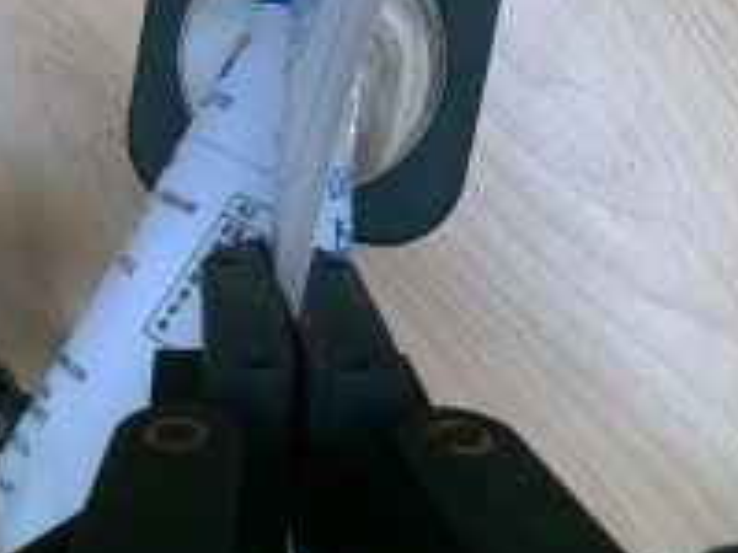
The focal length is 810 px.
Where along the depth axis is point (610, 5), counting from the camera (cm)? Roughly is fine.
27
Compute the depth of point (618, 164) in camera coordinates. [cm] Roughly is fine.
27
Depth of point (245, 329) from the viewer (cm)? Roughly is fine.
9
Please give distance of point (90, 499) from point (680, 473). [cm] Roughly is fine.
26
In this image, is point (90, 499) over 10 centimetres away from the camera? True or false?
false
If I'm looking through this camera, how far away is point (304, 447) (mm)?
82
